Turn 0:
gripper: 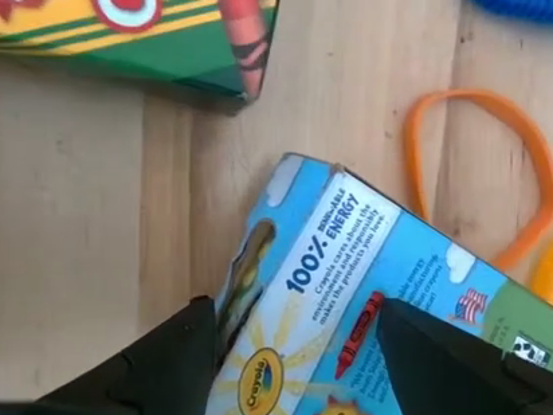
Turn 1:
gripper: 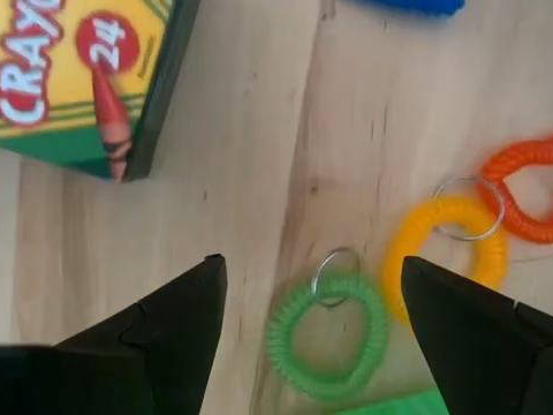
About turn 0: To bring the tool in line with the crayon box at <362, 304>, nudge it right.
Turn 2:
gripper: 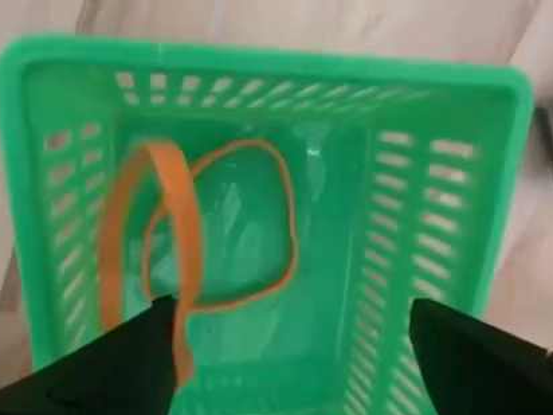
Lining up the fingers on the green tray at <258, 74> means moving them 1.1 cm to the left and 5.8 cm up.
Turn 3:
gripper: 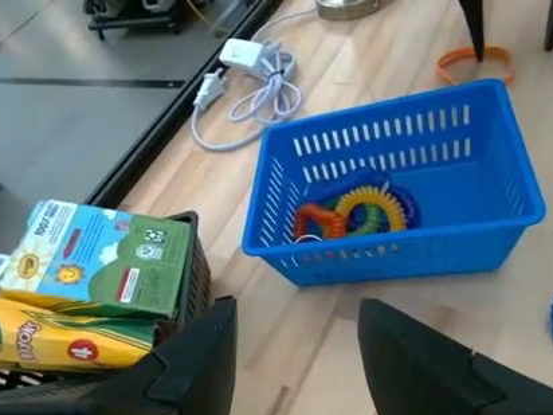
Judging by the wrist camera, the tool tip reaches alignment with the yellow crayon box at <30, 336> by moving down.
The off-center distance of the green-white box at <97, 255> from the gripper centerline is 10.9 cm to the left.
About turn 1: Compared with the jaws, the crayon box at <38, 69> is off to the left.
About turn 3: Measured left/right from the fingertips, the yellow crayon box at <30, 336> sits 12.6 cm to the left.
